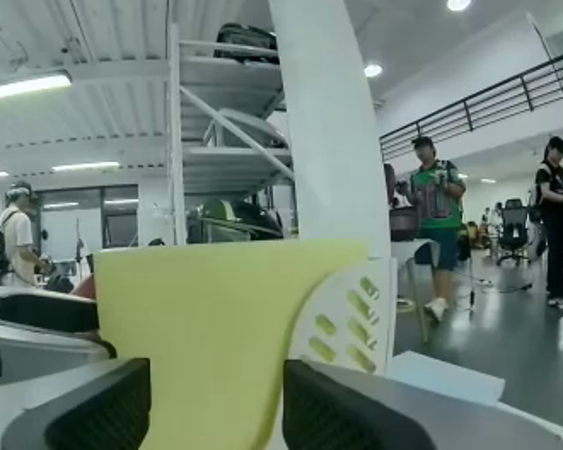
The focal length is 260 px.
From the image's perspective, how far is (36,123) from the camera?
251.5 cm

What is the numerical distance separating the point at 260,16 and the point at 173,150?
1.400 meters

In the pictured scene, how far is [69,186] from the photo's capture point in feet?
13.421

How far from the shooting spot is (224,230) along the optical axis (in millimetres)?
968

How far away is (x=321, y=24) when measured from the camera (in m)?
0.887

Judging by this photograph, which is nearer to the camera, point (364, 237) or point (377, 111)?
point (364, 237)

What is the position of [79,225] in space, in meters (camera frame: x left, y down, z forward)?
(4.123, -0.018, 4.276)

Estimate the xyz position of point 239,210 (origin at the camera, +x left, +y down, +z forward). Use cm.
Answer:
(16.5, -5.9, 102.8)

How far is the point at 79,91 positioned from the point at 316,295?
3.446 metres

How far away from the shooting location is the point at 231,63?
1022 mm

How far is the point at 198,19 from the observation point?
5.772 feet

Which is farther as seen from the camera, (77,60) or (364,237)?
(77,60)

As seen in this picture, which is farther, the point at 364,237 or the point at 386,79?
the point at 386,79

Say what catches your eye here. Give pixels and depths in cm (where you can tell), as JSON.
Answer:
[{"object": "folder", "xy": [205, 338]}, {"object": "file holder", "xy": [350, 323], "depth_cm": 22.1}]

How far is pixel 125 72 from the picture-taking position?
1.991m

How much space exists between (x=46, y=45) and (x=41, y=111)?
1.412m

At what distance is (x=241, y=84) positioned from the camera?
3.972 ft

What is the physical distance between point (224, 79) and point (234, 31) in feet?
0.746
